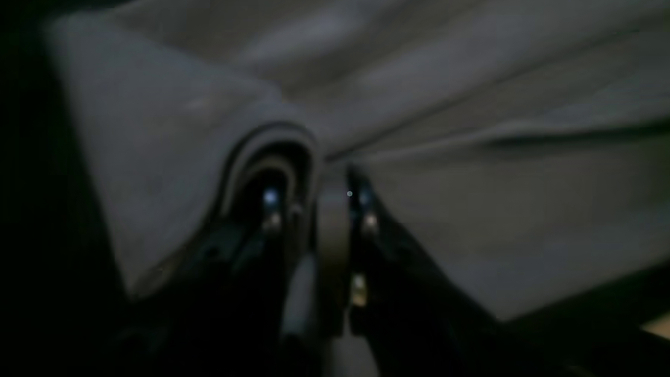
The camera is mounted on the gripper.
In camera coordinates, pixel (93, 70) has a depth of 16.5 cm.
The estimated depth of pixel (235, 66) from the camera is 16.8 cm.
The estimated depth of pixel (19, 26) from the camera is 17.0 cm.
In this image, the depth of pixel (381, 68) is roughly 16.8 cm.
